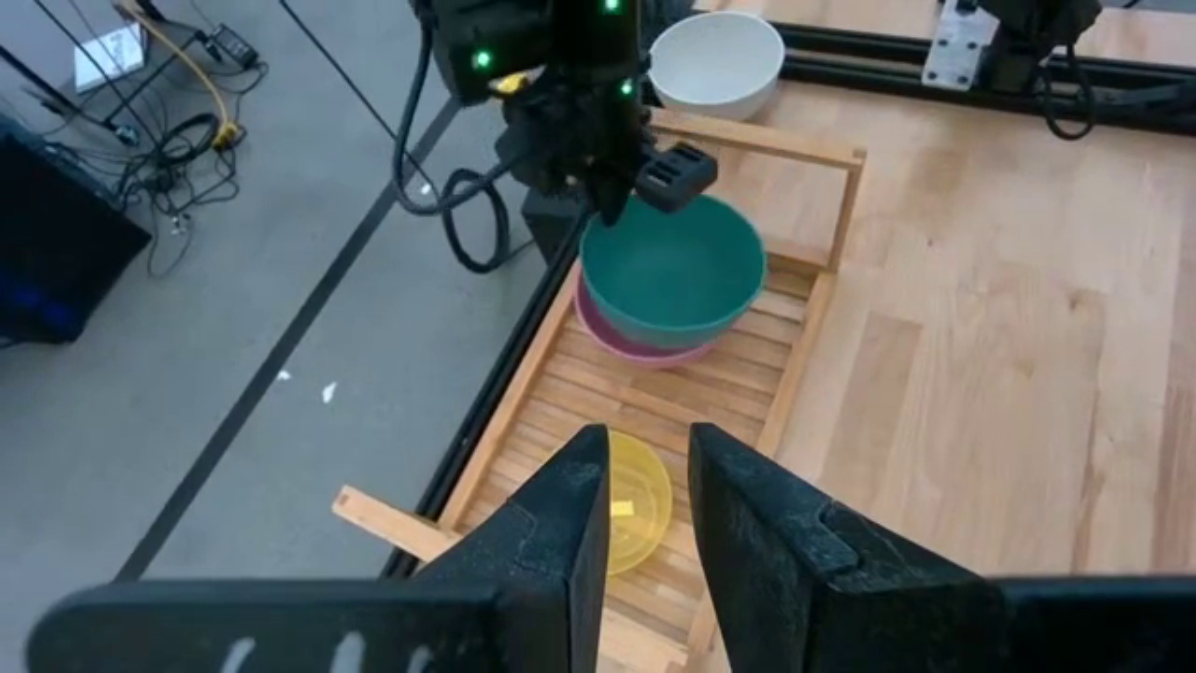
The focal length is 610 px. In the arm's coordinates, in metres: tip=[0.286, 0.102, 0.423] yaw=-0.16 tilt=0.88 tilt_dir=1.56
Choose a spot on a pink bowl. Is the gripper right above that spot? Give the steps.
Pink bowl: pixel (606, 333)
Spot straight below the gripper: (714, 631)
Error right in the picture ≈ -0.071 m
Error up in the picture ≈ 0.234 m
Picture right, in the arm's axes = (cos(yaw), sin(yaw)) = (cos(-0.16), sin(-0.16)) = (0.987, -0.159)
Picture up, in the arm's axes = (-sin(yaw), cos(yaw)) = (0.159, 0.987)
Move = error right × picture right + error up × picture up = -0.071 × (0.987, -0.159) + 0.234 × (0.159, 0.987) = (-0.033, 0.242) m
Target = tip + move = (0.286, 0.102) + (-0.033, 0.242) = (0.253, 0.344) m
Length of the move = √((-0.033)² + 0.242²) = 0.244 m
Lined up (within 0.02 m)? 0.244 ≥ 0.02, so no
